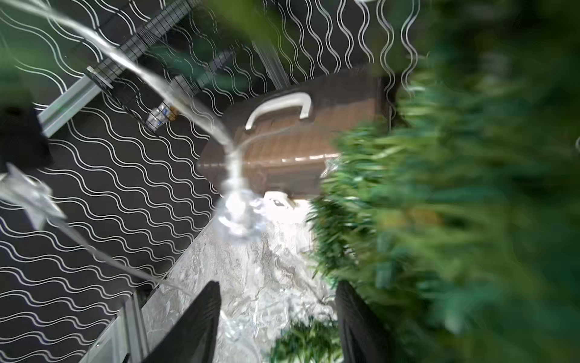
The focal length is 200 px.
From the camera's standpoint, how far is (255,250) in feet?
1.571

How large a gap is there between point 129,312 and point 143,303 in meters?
0.036

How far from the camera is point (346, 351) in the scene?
0.087 metres

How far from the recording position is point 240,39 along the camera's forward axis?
554mm

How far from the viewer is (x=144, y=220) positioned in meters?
0.541

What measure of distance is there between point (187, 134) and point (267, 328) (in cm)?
46.2

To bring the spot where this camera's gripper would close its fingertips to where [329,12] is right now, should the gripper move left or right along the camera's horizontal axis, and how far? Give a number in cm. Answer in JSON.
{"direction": "right", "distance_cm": 9.7}

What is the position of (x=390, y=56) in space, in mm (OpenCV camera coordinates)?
(213, -221, 395)

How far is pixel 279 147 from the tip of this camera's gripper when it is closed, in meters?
0.226

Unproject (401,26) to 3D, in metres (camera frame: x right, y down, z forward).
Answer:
(0.207, -0.242, 0.347)

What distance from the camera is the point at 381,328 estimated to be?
68 millimetres

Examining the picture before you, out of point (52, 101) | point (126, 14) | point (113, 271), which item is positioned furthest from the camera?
point (113, 271)

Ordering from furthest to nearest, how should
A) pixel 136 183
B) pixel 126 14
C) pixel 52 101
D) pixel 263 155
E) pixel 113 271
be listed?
pixel 113 271
pixel 136 183
pixel 126 14
pixel 52 101
pixel 263 155

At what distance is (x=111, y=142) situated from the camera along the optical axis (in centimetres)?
44.3

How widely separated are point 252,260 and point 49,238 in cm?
42.9

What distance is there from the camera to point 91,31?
1.207ft

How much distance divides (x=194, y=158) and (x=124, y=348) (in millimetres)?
465

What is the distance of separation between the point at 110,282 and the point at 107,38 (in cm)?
54.1

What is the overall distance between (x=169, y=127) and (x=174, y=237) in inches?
12.04

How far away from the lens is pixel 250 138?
1.141 ft

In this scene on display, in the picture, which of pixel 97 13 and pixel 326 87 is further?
pixel 97 13

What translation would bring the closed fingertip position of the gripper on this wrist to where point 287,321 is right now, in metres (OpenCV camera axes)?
(0.011, 0.190, 0.270)

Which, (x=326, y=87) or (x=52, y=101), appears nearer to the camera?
(x=326, y=87)

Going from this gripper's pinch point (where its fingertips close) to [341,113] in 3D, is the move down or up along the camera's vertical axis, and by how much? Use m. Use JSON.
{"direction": "up", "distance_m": 0.132}

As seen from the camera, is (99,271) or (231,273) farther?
(99,271)

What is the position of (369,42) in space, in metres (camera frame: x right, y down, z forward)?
(0.175, -0.251, 0.402)

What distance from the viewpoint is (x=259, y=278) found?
437mm
